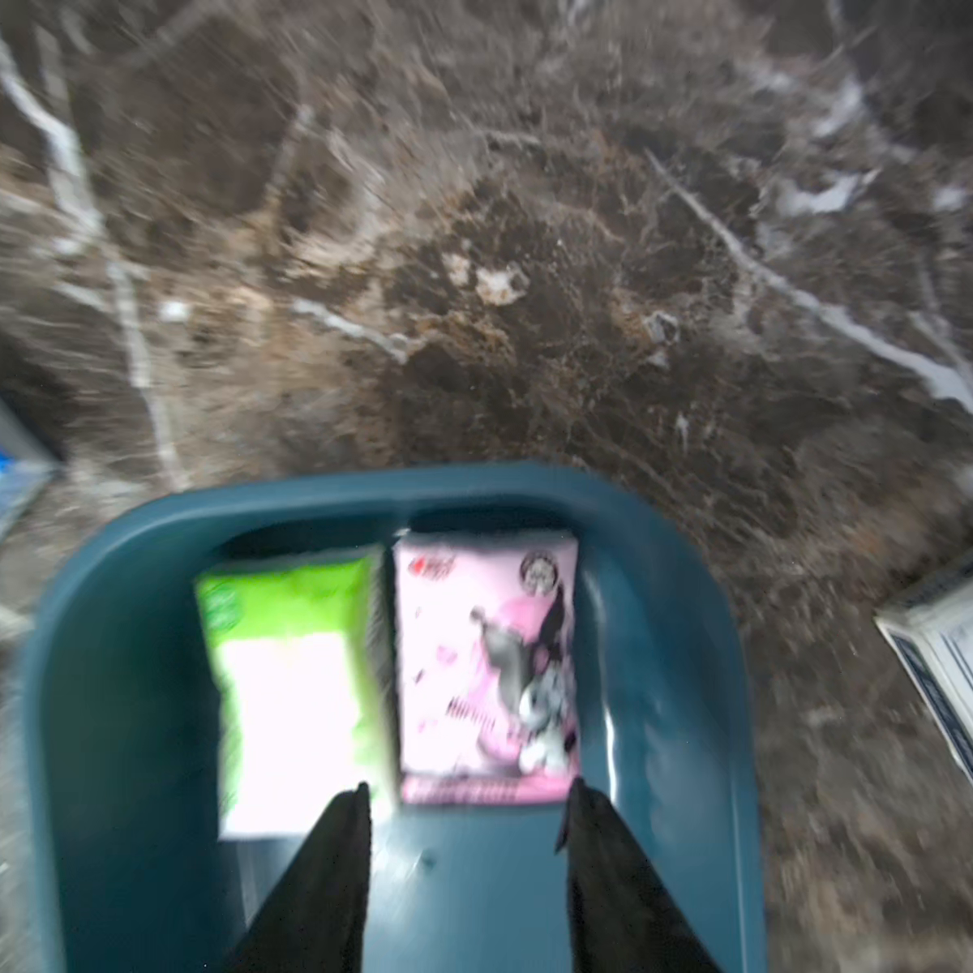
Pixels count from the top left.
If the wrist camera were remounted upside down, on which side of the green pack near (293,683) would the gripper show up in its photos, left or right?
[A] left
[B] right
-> A
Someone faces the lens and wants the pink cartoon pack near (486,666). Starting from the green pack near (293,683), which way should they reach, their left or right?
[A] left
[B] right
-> A
